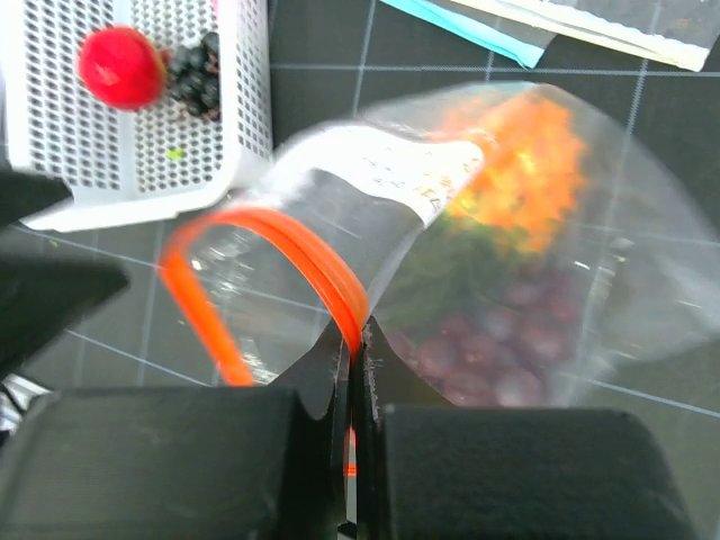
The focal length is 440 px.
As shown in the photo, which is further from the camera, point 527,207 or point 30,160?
point 30,160

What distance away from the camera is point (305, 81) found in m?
0.404

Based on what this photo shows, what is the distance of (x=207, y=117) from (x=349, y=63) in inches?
5.79

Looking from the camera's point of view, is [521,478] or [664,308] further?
[664,308]

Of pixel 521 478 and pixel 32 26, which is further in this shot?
pixel 32 26

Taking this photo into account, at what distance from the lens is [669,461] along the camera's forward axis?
0.296m

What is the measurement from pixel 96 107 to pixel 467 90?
1.280 ft

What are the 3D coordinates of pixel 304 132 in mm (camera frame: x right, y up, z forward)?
(-53, 126, 406)

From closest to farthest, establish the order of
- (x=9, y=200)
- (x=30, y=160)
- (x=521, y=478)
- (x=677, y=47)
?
(x=521, y=478), (x=9, y=200), (x=677, y=47), (x=30, y=160)

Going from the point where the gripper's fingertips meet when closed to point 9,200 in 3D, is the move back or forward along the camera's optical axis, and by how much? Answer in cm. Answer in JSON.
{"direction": "forward", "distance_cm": 5.8}

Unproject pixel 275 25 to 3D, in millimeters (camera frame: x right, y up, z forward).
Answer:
(-83, 232, 417)

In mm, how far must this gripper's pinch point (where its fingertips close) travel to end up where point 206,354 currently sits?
351

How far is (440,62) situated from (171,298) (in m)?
0.355

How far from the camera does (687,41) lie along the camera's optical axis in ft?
0.939

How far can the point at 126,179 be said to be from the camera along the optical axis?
1.586 feet

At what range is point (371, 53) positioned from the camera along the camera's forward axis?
1.239ft

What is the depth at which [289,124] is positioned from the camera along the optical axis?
41.2 cm

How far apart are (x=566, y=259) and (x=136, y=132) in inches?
17.85

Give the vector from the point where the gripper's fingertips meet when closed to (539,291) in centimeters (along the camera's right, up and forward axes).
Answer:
(13.1, 0.2, 16.9)

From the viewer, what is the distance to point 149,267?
48.6 cm

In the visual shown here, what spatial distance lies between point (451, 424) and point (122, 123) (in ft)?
1.813

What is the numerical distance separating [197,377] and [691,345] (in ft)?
1.416

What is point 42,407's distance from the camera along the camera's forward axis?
0.109 feet

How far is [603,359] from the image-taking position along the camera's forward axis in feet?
1.018

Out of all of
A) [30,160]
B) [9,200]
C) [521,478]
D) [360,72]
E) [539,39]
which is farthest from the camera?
[30,160]

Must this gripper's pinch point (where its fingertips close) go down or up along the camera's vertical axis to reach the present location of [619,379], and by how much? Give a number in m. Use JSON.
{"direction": "down", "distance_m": 0.060}

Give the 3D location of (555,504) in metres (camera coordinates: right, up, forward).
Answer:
(0.013, -0.016, 0.030)
